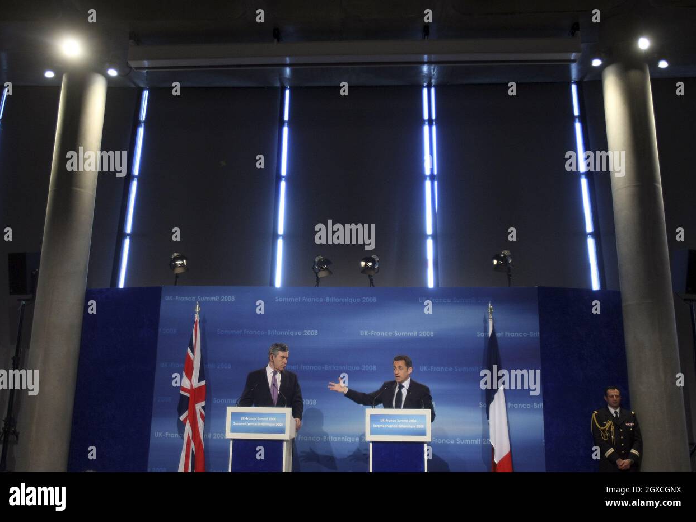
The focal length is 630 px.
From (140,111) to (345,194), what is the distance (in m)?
3.06

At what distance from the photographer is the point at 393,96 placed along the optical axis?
8.55 m

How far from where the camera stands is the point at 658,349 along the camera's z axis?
21.3 feet

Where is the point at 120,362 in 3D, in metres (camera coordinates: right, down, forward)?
(-2.46, 1.10, 6.83)

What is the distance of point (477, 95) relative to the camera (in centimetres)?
849

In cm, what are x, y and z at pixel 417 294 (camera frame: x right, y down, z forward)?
(76, 37, 686)

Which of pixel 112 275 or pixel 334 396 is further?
pixel 112 275

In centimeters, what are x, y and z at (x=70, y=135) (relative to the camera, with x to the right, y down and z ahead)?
(-323, -147, 738)

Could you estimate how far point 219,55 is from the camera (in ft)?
24.4

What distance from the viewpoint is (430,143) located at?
8341mm

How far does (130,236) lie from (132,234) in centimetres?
4

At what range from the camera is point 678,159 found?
8068 millimetres

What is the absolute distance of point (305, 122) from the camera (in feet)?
27.9

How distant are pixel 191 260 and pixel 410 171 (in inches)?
119

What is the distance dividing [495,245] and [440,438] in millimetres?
2624

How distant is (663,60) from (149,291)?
22.1ft

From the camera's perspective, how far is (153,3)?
22.9 feet

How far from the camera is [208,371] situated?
22.1ft

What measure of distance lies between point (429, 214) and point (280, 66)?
258 centimetres

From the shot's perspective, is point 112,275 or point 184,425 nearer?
point 184,425

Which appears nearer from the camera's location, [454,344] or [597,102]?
[454,344]
